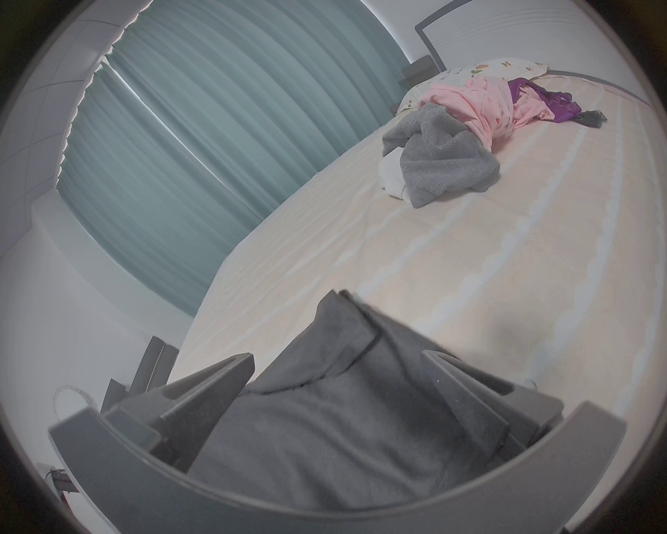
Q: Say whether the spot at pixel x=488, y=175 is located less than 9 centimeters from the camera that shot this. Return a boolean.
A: false
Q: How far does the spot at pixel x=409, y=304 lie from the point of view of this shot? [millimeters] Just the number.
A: 153
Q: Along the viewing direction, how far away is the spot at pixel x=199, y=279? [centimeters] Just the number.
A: 165.2
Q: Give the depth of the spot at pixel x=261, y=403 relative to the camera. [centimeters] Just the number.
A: 16.8
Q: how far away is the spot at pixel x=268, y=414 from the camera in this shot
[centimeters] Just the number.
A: 15.2
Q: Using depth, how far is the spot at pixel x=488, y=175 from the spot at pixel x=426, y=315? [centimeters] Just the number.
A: 18.5
